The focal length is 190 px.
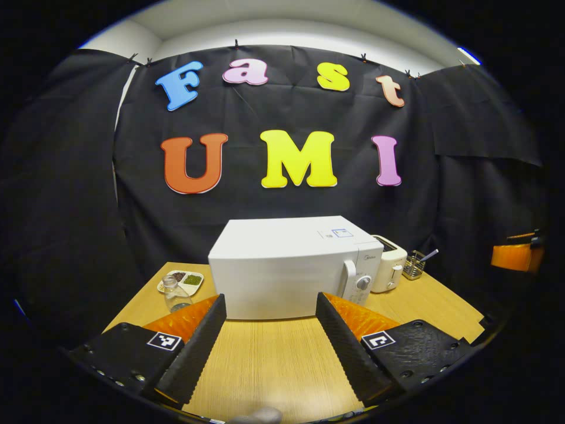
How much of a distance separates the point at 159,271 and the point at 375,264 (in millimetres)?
753

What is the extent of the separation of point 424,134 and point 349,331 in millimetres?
1156

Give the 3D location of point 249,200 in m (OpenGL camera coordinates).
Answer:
(-0.139, 0.055, -0.779)

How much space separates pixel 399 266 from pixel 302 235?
0.34 meters

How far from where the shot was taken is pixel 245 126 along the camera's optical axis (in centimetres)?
72.2

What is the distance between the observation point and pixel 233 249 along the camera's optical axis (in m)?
0.37

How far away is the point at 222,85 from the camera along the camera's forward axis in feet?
2.12

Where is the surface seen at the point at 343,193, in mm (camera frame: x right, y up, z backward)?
(283, 98, -836)

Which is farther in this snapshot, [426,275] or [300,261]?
[426,275]

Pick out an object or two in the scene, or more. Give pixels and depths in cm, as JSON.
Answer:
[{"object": "white microwave", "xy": [288, 265], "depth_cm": 36.1}, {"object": "small divided dish", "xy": [181, 281], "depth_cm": 54.8}]

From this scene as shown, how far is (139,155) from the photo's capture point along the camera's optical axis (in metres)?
0.62

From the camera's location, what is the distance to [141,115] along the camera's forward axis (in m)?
0.58

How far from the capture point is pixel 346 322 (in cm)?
9.4

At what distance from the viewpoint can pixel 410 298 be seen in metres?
0.45

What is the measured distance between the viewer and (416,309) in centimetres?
39.1

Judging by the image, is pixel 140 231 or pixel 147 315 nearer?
pixel 147 315

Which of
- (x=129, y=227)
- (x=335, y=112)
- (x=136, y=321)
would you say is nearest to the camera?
(x=136, y=321)

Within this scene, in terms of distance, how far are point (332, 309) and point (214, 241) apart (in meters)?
0.74
